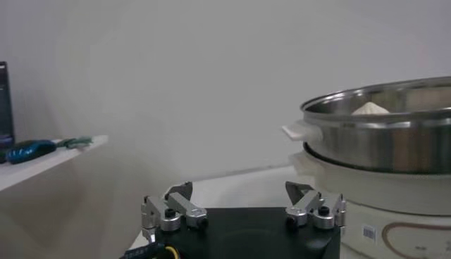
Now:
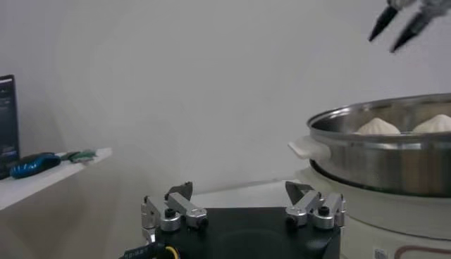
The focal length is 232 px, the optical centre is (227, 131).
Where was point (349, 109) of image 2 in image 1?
[342, 94]
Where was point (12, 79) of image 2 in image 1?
[5, 66]
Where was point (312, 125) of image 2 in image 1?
[306, 109]
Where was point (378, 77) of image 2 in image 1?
[373, 63]
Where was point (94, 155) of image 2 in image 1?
[90, 141]
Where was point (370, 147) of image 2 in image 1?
[361, 127]
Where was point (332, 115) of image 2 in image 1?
[325, 100]
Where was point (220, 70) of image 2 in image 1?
[216, 56]
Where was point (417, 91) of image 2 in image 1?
[412, 78]
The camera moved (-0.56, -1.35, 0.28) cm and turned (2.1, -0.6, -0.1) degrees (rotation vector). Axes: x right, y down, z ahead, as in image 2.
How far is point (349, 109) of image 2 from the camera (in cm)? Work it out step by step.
In image 1: (342, 94)
Lens distortion: small
Without the rotation = (342, 94) rotated by (-2.1, 0.6, 0.1) degrees = (344, 103)
Parallax in y = 103 - 109 = -6 px, too small to triangulate
Depth ≈ 47.1 cm
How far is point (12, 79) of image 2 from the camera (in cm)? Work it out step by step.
In image 1: (5, 66)
Lens distortion: small
Without the rotation = (5, 66) rotated by (-2.1, 0.6, 0.1) degrees = (12, 75)
Parallax in y = 75 - 79 = -4 px, too small to triangulate
Depth ≈ 63.5 cm
